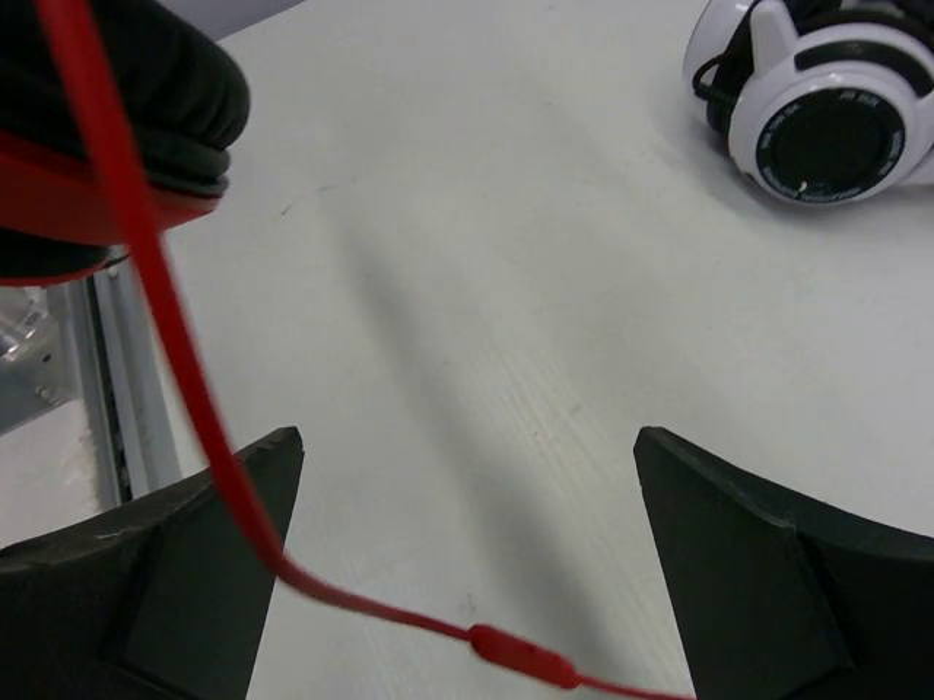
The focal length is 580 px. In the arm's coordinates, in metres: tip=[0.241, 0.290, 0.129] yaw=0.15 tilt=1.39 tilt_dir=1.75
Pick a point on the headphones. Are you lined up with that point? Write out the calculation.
Headphones: pixel (815, 88)
Where the gripper would land if lowered vertically: (521, 558)
Offset right in the image ≈ 0.162 m
Offset up in the image ≈ 0.192 m
Image right, in the arm's axes = (cos(yaw), sin(yaw)) = (cos(0.15), sin(0.15)) = (0.989, 0.149)
Image up, in the arm's axes = (-sin(yaw), cos(yaw)) = (-0.149, 0.989)
Move = offset right × image right + offset up × image up = 0.162 × (0.989, 0.149) + 0.192 × (-0.149, 0.989) = (0.132, 0.214) m
Goal = tip + move = (0.241, 0.290) + (0.132, 0.214) = (0.373, 0.504) m
Length of the move = √(0.132² + 0.214²) = 0.251 m
Lined up (within 0.02 m)? 0.251 ≥ 0.02, so no
